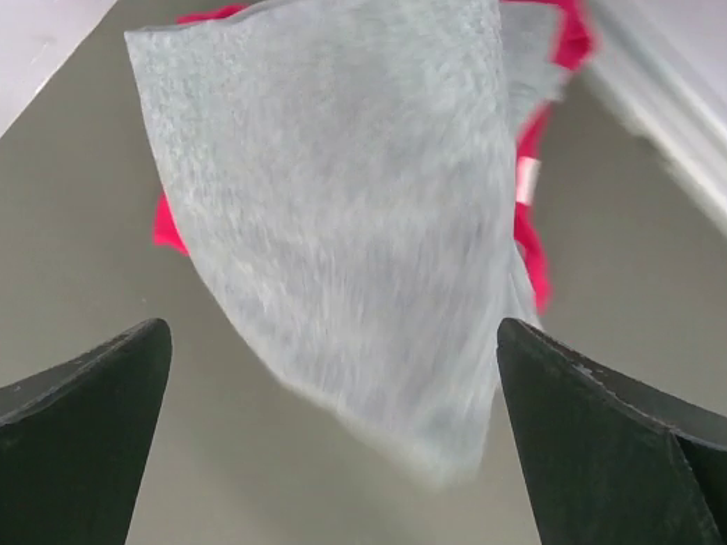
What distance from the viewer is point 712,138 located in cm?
31.8

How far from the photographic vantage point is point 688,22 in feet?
0.900

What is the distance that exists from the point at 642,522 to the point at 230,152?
27.2 centimetres

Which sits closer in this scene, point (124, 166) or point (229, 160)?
point (229, 160)

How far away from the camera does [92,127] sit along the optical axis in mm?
356

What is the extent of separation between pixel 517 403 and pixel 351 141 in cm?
19.5

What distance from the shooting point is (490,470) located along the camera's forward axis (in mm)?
350

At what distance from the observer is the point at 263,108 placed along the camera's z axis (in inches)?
11.68

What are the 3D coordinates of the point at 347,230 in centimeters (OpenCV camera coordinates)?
(-0.9, -2.3, 30.2)

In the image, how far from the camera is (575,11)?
0.988 ft

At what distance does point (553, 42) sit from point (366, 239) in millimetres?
152

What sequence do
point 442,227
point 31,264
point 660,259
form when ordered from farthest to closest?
1. point 31,264
2. point 660,259
3. point 442,227

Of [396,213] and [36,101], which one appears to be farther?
[36,101]

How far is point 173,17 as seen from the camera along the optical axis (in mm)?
343

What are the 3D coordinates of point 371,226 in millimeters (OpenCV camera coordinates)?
(4, -25, 300)

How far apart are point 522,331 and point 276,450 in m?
0.271

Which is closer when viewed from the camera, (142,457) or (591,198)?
(142,457)

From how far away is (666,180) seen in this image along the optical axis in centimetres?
32.7

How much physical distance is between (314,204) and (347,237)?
0.026 m

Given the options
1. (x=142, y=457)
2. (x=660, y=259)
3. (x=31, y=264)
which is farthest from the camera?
(x=31, y=264)

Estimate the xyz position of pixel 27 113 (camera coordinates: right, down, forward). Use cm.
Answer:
(-23.2, -10.9, 36.2)

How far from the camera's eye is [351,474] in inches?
14.24

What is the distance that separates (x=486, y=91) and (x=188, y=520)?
1.118 feet
